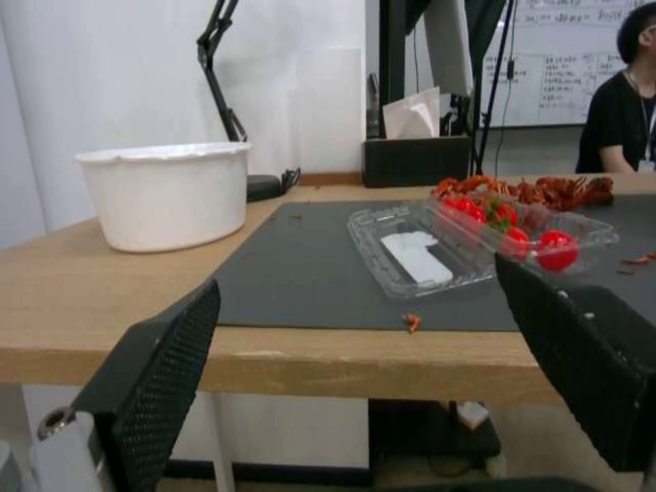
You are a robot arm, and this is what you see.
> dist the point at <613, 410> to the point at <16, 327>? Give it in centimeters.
about 37.9 centimeters
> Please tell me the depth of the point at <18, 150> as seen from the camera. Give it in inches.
about 33.9 inches
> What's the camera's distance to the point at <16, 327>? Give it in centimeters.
about 27.6 centimeters
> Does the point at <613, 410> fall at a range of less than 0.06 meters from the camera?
no
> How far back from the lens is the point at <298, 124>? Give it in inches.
about 32.2 inches
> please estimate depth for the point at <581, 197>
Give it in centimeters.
about 49.1 centimeters
